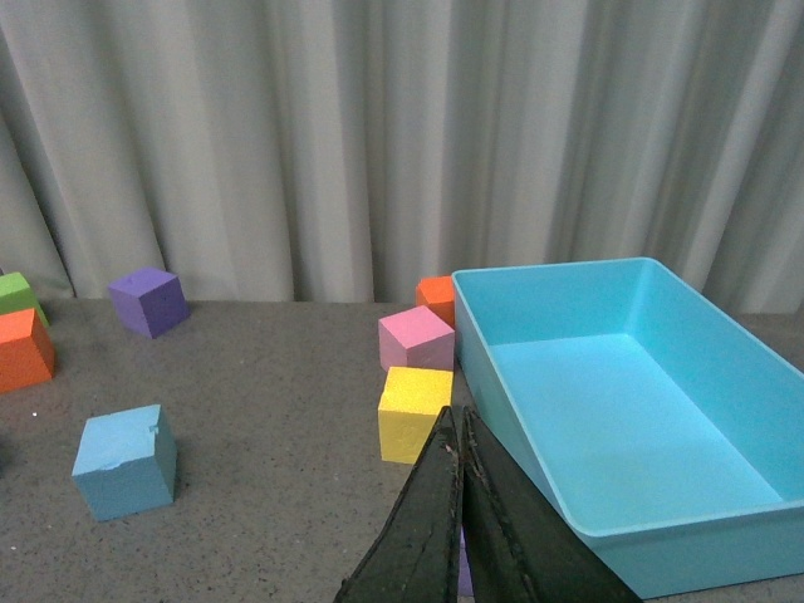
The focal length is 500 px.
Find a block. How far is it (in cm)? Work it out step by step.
Location: (123, 470)
Edges: (112, 414), (136, 511)
Size in pixels = sqrt((136 - 112)**2 + (511 - 414)**2) = 100 px
Physical size ~ 8.0 cm
Distance = focal length * physical size / size in pixels = 500 * 8.0 / 100 = 40.0 cm
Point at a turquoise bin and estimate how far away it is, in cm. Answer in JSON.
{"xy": [648, 415], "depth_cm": 48.8}
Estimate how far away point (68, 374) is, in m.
0.552
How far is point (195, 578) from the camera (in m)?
0.353
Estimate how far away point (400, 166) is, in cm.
63.1
